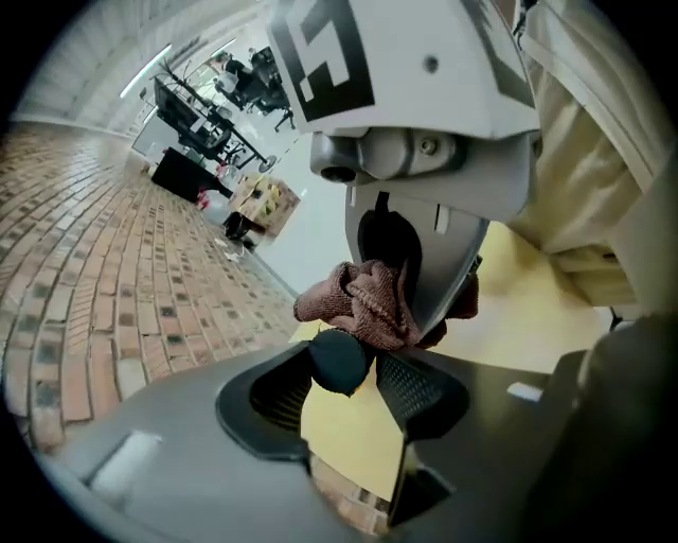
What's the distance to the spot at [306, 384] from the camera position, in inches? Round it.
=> Depth: 3in.
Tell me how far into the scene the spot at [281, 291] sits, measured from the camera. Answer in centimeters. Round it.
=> The depth is 107cm.
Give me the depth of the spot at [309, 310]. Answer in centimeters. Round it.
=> 12cm.
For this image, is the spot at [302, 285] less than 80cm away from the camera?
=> no
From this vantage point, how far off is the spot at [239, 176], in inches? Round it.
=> I'd estimate 62in.
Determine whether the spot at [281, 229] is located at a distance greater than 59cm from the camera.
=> yes
